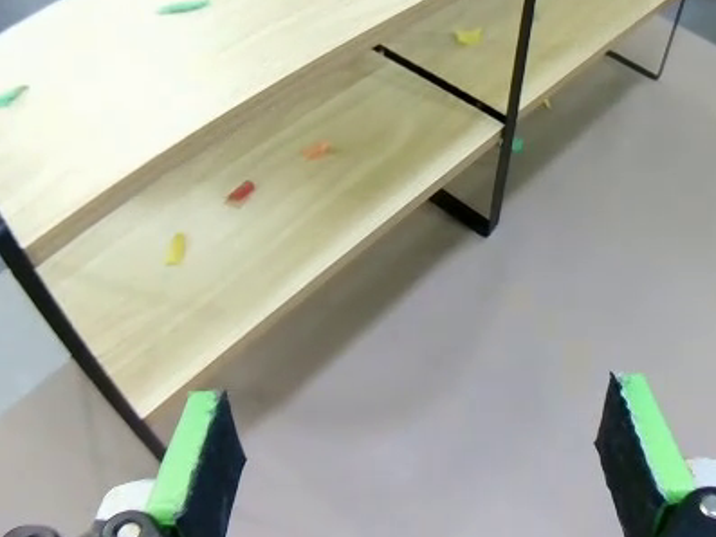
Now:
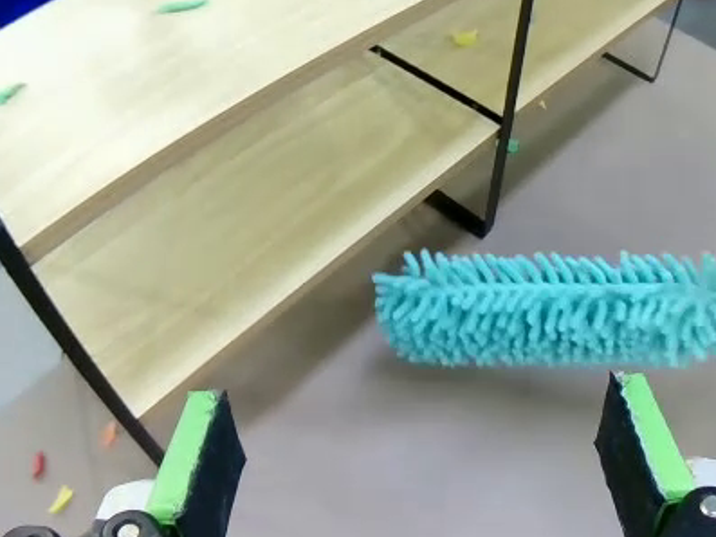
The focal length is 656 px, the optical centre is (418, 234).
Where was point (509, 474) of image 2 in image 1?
[514, 473]
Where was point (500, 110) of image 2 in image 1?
[504, 109]
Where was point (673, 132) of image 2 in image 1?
[677, 130]
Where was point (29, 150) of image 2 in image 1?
[32, 152]
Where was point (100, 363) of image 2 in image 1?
[105, 364]
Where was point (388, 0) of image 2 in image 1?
[390, 0]
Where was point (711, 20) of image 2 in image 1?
[715, 17]
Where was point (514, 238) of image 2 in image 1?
[519, 238]
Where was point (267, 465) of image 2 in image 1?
[269, 465]
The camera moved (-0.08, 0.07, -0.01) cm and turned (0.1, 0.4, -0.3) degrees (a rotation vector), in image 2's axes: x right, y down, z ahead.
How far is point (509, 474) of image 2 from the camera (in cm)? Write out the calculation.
Same point in image 1: (514, 473)
Lens distortion: too large to triangulate
Estimated depth ≈ 54.5 cm
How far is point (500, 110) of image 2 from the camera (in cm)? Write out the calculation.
Same point in image 1: (504, 109)
Lens distortion: small
Without the rotation = (504, 109) rotated by (-0.1, -0.4, 0.3) degrees = (500, 111)
Shift in y = 111 - 110 = 1 px, too small to triangulate
Estimated depth ≈ 60.3 cm
